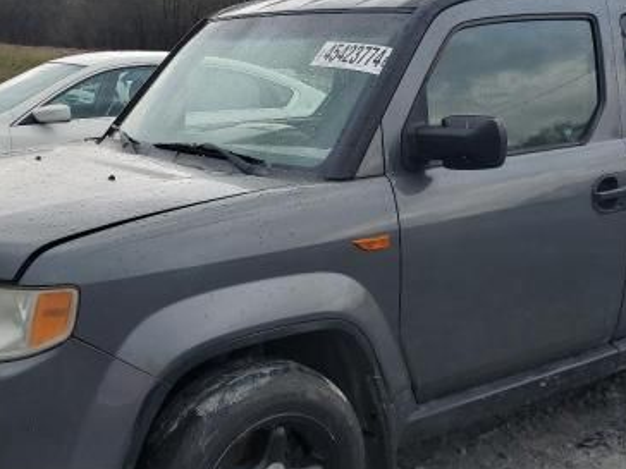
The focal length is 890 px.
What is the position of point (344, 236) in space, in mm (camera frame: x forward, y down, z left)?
(2769, 6, -99)

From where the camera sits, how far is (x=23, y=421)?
2317 millimetres

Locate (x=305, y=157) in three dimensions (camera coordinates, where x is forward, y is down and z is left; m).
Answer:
(2.99, -0.26, 0.03)

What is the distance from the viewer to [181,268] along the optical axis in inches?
97.2

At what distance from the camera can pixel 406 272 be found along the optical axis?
292cm

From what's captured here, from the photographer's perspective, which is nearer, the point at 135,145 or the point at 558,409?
the point at 135,145

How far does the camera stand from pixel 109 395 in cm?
237

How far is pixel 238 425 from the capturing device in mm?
2553

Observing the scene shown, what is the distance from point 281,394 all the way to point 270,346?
10.1 inches

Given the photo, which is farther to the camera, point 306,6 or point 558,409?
point 558,409

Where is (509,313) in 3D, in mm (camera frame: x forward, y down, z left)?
(3237, 290, -722)

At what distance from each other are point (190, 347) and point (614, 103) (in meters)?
2.12

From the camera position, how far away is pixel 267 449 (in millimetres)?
2705

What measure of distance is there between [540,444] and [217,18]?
2.42 m

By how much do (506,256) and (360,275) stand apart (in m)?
0.66

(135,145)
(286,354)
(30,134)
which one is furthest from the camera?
(30,134)

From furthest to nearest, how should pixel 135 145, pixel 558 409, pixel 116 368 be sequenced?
1. pixel 558 409
2. pixel 135 145
3. pixel 116 368

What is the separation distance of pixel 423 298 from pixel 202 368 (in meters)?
0.80

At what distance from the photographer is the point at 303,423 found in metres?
2.71

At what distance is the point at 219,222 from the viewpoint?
258 cm

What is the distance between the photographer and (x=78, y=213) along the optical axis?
258cm

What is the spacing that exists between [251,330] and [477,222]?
3.15 feet

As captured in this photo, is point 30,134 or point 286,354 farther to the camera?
point 30,134
